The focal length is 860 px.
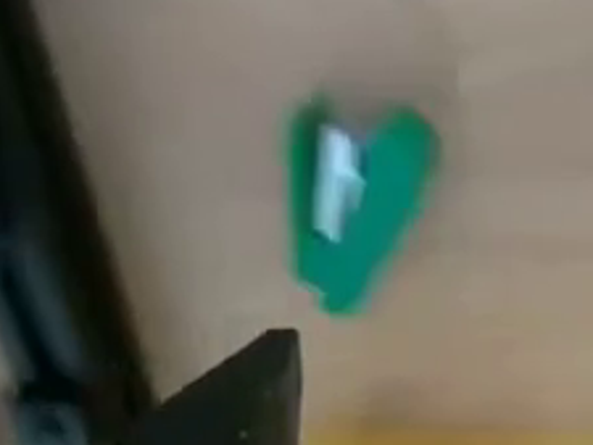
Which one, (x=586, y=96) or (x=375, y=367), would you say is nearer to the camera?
(x=586, y=96)

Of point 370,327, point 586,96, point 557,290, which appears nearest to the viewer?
point 586,96

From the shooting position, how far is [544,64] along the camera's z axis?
15.4cm

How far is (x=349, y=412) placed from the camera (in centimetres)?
20.8

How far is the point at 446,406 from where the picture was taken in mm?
198

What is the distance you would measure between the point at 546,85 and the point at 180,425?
0.10 m

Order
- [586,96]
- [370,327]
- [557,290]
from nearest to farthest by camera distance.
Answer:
[586,96] < [557,290] < [370,327]

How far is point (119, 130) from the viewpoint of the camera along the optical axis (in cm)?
19.2

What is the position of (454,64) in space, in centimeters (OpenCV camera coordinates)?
(3.0, -3.0, 16.0)

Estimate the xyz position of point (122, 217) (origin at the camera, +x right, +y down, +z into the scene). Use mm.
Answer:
(-39, -1, 202)

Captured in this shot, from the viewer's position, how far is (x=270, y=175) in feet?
0.61

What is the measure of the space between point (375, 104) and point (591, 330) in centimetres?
6.7

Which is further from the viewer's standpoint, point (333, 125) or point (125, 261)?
point (125, 261)

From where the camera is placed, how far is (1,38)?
143 millimetres

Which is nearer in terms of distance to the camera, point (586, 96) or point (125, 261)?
point (586, 96)

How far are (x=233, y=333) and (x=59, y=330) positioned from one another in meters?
0.04

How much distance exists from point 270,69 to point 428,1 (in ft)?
0.12

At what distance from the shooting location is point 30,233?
188 mm

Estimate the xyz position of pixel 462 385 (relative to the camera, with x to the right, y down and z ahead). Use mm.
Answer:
(39, 38, 194)

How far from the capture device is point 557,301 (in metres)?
0.18

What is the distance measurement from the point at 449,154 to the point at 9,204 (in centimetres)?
9.1

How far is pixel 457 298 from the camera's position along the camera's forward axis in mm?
184
